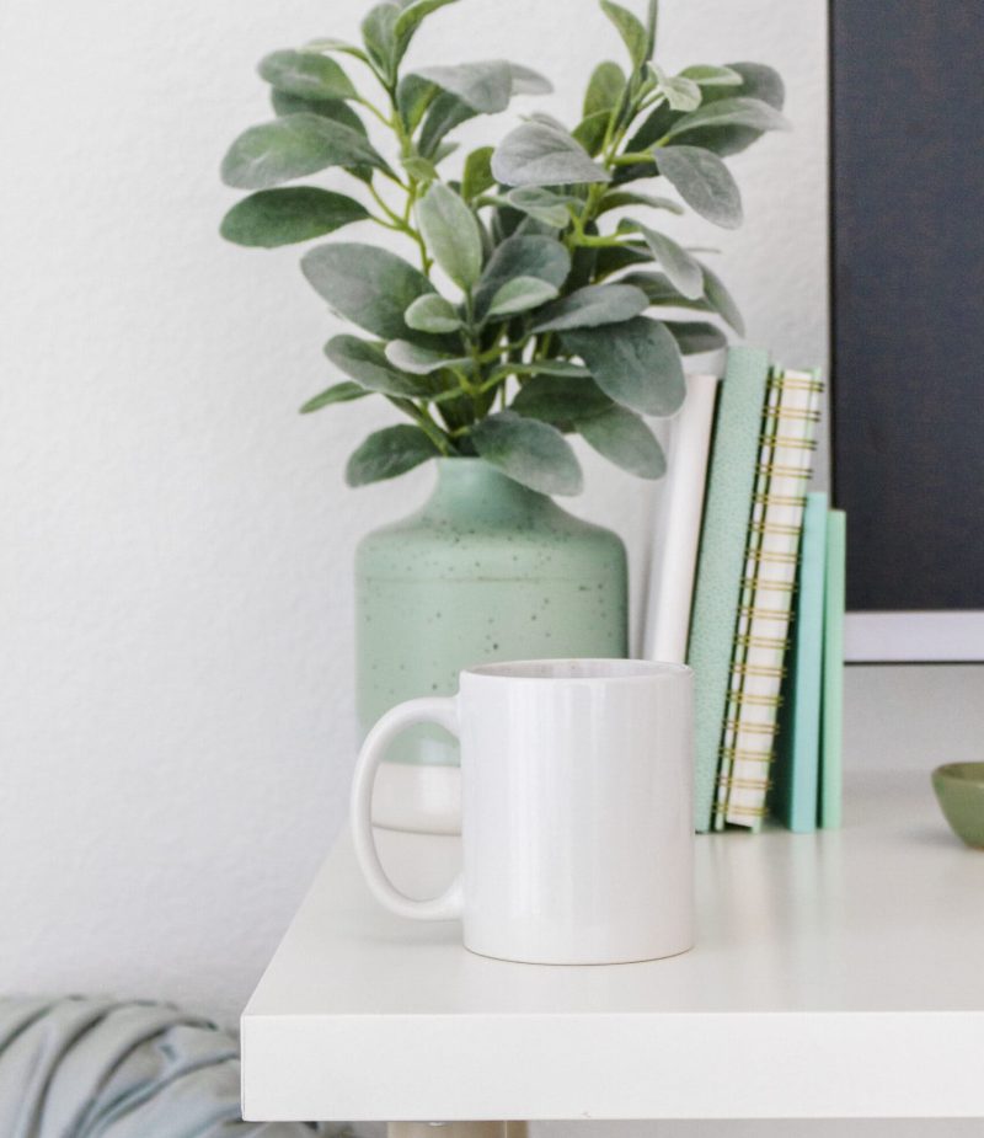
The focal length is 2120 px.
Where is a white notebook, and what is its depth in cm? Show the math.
Location: (679, 525)
Opposite edges: (659, 658), (701, 375)
Apparent size = √((701 - 659)² + (658 - 375)²) = 286 px
Actual size ≈ 12.3 cm
Depth = focal length · actual size / apparent size = 2120 · 12.3 / 286 = 91.2 cm
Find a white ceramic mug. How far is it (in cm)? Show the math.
Location: (559, 810)
Opposite edges: (539, 662), (581, 962)
Apparent size = √((581 - 539)² + (962 - 662)²) = 303 px
Actual size ≈ 10.3 cm
Depth = focal length · actual size / apparent size = 2120 · 10.3 / 303 = 72.1 cm
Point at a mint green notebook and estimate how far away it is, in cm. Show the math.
Location: (725, 562)
Opposite edges: (699, 832), (747, 348)
Apparent size = √((747 - 699)² + (832 - 348)²) = 486 px
Actual size ≈ 20.8 cm
Depth = focal length · actual size / apparent size = 2120 · 20.8 / 486 = 90.7 cm
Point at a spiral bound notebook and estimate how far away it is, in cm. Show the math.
Location: (766, 594)
Opposite edges: (737, 823), (796, 373)
Apparent size = √((796 - 737)² + (823 - 373)²) = 454 px
Actual size ≈ 19.5 cm
Depth = focal length · actual size / apparent size = 2120 · 19.5 / 454 = 91.1 cm
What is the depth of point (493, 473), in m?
0.919
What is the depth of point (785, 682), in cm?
93.1
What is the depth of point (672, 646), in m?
0.907
